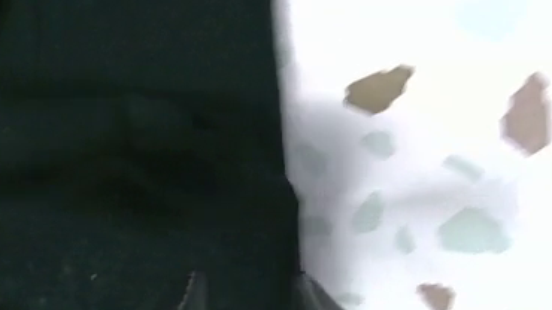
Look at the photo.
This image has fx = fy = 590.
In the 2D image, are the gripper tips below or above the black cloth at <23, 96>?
below

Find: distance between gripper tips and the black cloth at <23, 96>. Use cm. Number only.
9.9

